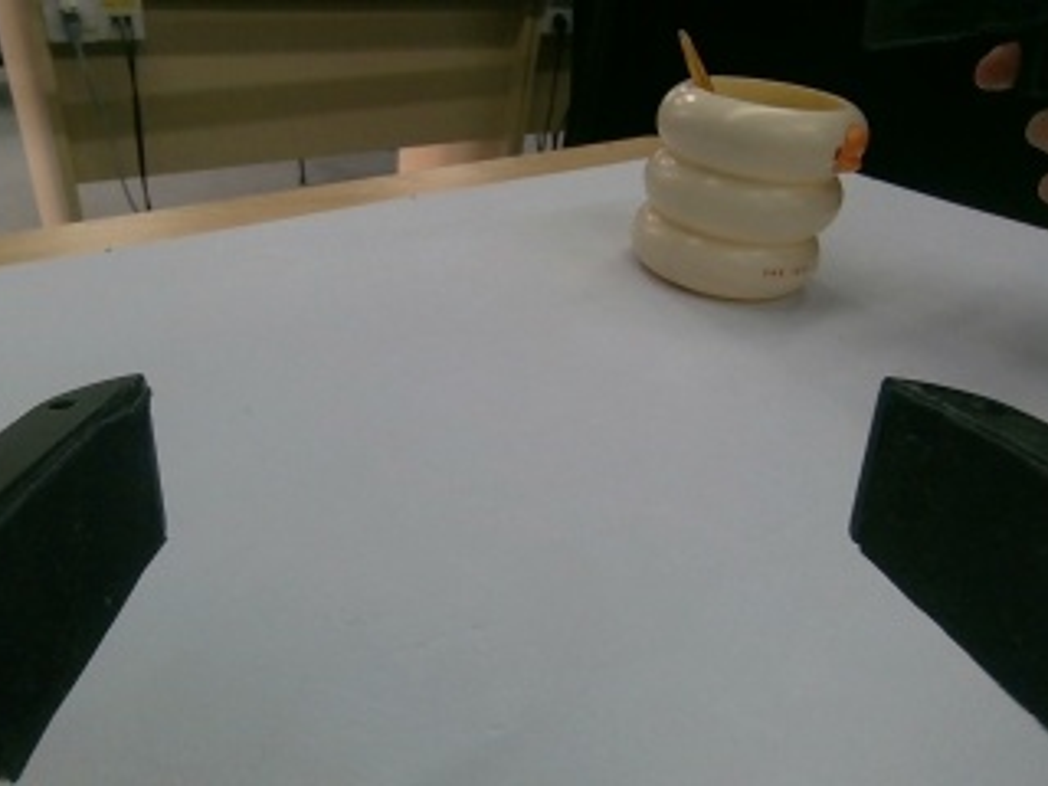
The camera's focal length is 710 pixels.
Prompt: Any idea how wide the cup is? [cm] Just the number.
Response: 9.9

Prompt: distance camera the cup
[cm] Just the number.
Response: 33.7

